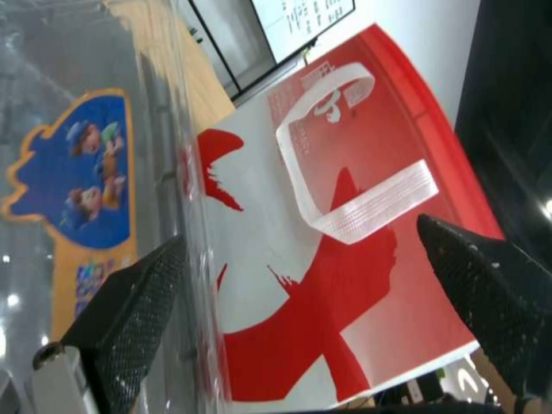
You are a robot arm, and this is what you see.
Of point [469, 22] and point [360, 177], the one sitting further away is point [469, 22].
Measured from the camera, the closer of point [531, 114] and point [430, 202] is point [430, 202].
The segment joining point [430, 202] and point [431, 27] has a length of 3518 mm.
